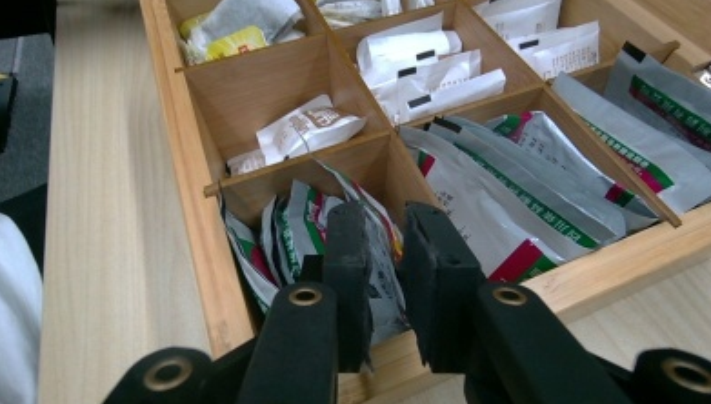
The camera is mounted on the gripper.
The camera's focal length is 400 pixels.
> Can you tell how far the point at (188, 148) is from the camera?
0.148m
> Can you tell how far the point at (79, 239) is from the camera?
0.210m
> Can you tell how far the point at (13, 379) is from the camera?
0.200m
> Can you tell how far the point at (211, 30) is from the camera?
0.213m
> Can you tell how far the point at (526, 13) is from the camera?
0.214m
> Can you tell how far the point at (182, 8) is from the camera?
0.216m
> Compute the norm of the vector from the point at (211, 30) to the point at (182, 8).
0.022m
